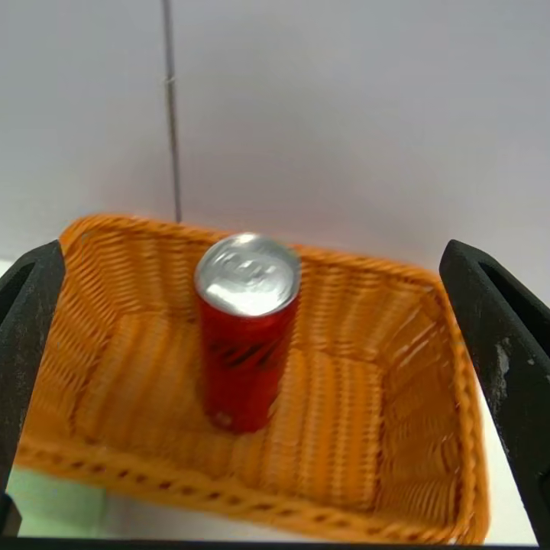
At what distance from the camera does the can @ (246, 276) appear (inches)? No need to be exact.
around 10 inches

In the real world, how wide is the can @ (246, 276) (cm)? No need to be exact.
around 5 centimeters

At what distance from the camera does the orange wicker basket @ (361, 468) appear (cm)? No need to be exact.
around 34 centimeters

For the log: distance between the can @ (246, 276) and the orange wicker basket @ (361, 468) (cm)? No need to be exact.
around 18 centimeters

